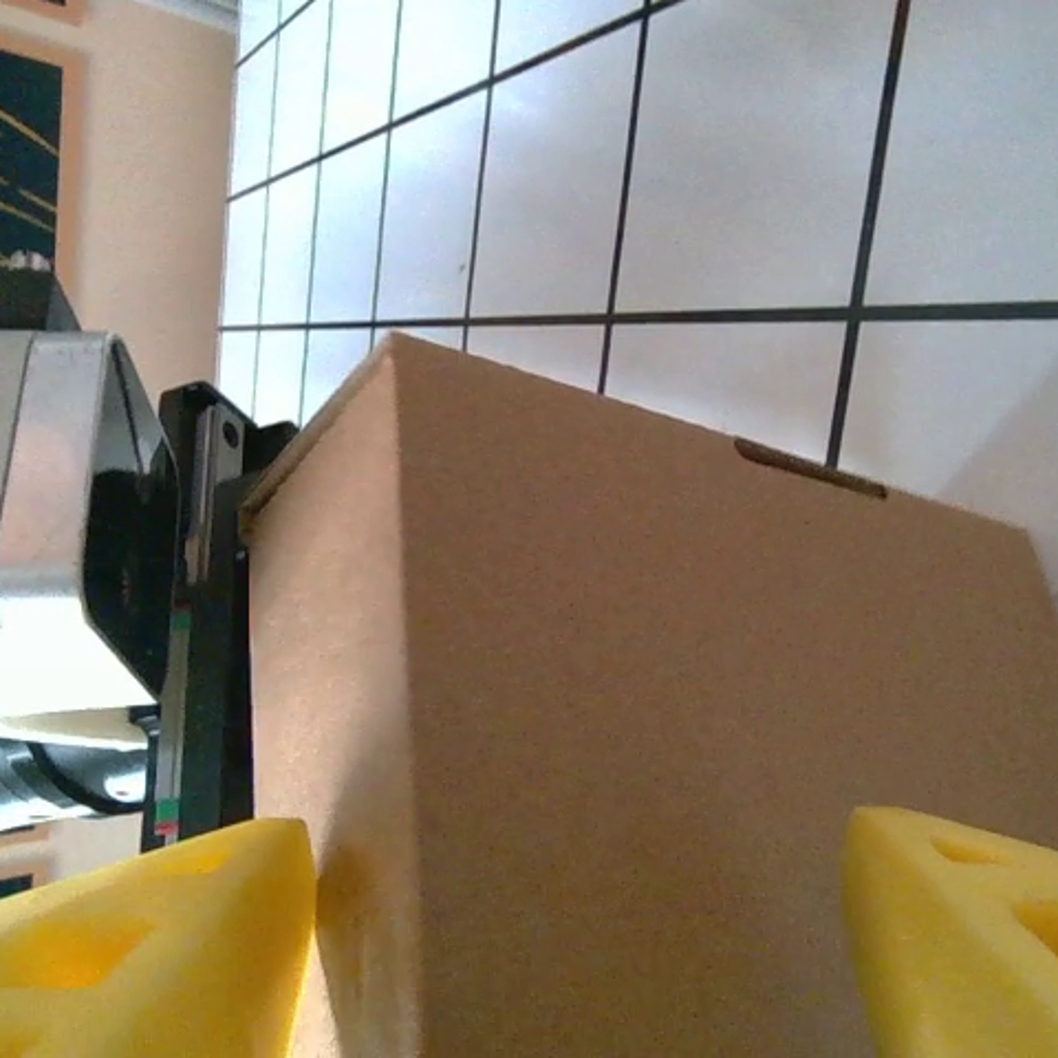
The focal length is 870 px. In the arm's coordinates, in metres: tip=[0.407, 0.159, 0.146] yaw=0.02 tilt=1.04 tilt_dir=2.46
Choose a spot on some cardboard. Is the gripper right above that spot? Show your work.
Cardboard: pixel (594, 662)
Where the gripper would land: (692, 836)
Error right in the image ≈ -0.003 m
Error up in the image ≈ 0.021 m
Image right, in the arm's axes = (cos(yaw), sin(yaw)) = (cos(0.02), sin(0.02)) = (1.000, 0.020)
Image up, in the arm's axes = (-sin(yaw), cos(yaw)) = (-0.020, 1.000)
Move = error right × image right + error up × image up = -0.003 × (1.000, 0.020) + 0.021 × (-0.020, 1.000) = (-0.003, 0.021) m
Goal = tip + move = (0.407, 0.159) + (-0.003, 0.021) = (0.404, 0.180) m
Length of the move = √((-0.003)² + 0.021²) = 0.021 m
Lined up (within 0.02 m)? 0.021 ≥ 0.02, so no
